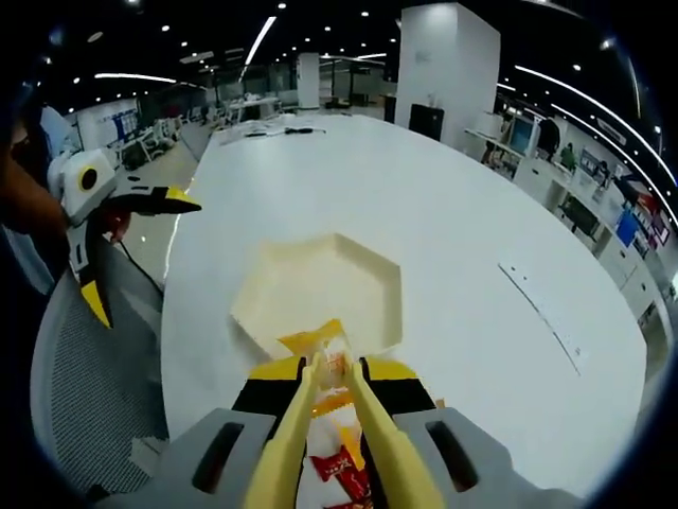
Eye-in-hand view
Is it the pale six-sided tray near (x=366, y=255) or the small orange-wrapped snack near (x=323, y=348) that's farther from the camera?
a: the pale six-sided tray
b: the small orange-wrapped snack
-> a
Where along the depth axis is point (x=323, y=348), counting from the camera?
a: 21.0 centimetres
b: 13.3 centimetres
-> b
I'd like the distance from the camera to point (x=334, y=300).
a: 43.5 centimetres
b: 28.6 centimetres
-> b
Please tell me the depth of point (x=417, y=146) as seen from the camera.
a: 88.8 centimetres
b: 179.3 centimetres
-> a
please estimate depth for point (x=453, y=119)
a: 439.3 centimetres
b: 958.1 centimetres
c: 2089.5 centimetres
d: 201.4 centimetres
-> d
the depth at point (x=440, y=147)?
a: 92.7 centimetres
b: 45.8 centimetres
-> a
